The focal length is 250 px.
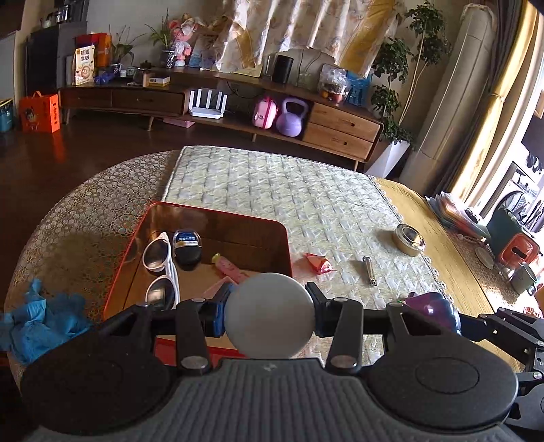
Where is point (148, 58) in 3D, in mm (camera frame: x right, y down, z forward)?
(-932, -1302, 1488)

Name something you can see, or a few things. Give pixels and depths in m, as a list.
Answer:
- quilted mat [306,190]: 0.541 m
- red tray [282,238]: 0.332 m
- round tin [410,240]: 0.463 m
- patterned cloth [85,218]: 0.335 m
- dark case [187,248]: 0.316 m
- white bottle [269,315]: 0.117 m

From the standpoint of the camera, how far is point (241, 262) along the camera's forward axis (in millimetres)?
346

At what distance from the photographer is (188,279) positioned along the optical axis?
30.8 centimetres

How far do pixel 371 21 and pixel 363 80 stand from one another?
49.5 cm

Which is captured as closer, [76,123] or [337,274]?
[337,274]

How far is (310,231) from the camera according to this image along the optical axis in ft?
1.45

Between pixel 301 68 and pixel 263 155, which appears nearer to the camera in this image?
pixel 263 155

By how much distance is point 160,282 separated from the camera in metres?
0.27

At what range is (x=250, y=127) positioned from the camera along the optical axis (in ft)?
5.34

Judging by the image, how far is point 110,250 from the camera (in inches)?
12.13

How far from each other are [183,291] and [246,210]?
19.5 centimetres

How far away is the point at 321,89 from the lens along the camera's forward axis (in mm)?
1593

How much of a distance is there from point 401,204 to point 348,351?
665mm

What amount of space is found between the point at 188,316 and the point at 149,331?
0.02 metres

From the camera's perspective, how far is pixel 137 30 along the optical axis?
4.402 ft

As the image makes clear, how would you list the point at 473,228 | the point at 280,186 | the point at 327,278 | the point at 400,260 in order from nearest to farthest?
1. the point at 327,278
2. the point at 400,260
3. the point at 280,186
4. the point at 473,228

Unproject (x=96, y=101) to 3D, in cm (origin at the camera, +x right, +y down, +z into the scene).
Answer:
(-129.6, -93.4, 140.7)
